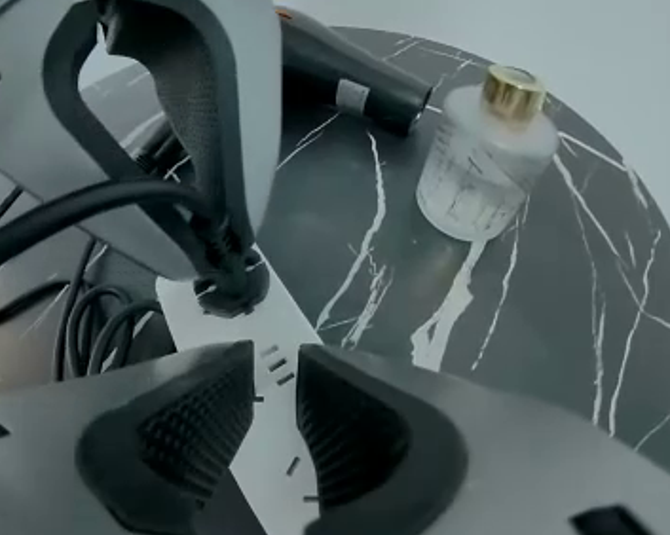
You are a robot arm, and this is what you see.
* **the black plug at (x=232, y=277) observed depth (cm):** 11.1
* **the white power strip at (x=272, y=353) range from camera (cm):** 11.6
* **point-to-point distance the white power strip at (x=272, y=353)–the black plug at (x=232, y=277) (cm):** 3.5
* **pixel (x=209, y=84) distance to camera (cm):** 7.9
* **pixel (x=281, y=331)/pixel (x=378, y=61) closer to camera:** pixel (x=281, y=331)
